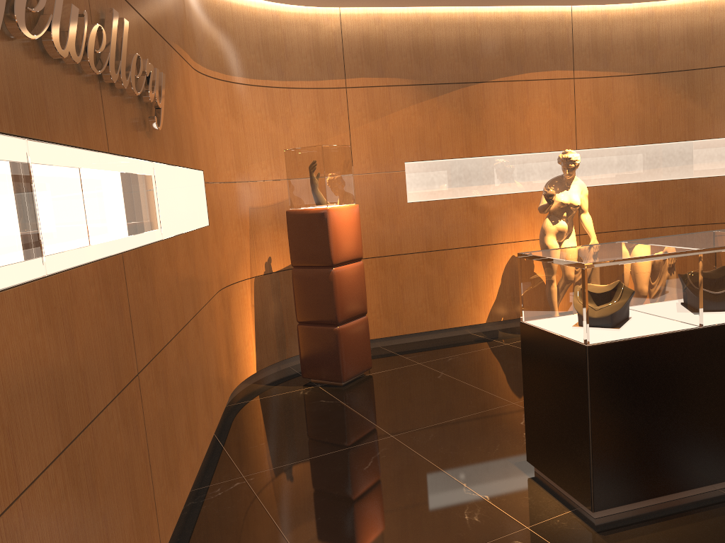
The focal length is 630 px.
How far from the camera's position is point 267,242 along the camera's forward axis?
18.6ft

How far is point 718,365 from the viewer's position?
301cm

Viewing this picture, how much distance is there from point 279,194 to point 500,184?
236 centimetres

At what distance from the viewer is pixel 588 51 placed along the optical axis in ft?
21.8

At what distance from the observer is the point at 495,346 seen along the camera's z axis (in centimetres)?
613

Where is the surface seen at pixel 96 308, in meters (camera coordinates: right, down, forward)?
(-0.94, 0.13, 2.23)

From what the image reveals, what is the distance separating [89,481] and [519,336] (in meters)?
5.03

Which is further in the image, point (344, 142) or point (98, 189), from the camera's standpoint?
point (344, 142)

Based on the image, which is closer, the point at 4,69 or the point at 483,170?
the point at 4,69

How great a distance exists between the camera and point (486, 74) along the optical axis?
6385mm

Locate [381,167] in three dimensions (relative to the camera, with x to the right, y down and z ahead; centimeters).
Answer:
(19, -103, 621)

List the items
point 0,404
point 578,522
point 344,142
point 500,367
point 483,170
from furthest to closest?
point 483,170
point 344,142
point 500,367
point 578,522
point 0,404

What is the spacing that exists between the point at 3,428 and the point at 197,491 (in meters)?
2.22

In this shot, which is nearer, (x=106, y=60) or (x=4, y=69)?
(x=4, y=69)

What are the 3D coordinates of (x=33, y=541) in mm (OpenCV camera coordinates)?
(-854, 701, 1630)

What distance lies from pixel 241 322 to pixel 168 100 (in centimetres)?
216

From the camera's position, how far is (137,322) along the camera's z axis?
2693 mm

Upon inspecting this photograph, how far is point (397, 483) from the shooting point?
3.47m

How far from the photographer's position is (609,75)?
22.0ft

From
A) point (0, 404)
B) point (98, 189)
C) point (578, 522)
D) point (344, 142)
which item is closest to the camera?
point (0, 404)

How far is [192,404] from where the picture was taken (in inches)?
142

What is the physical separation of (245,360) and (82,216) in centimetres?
330

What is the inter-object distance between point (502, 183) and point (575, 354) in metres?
3.92
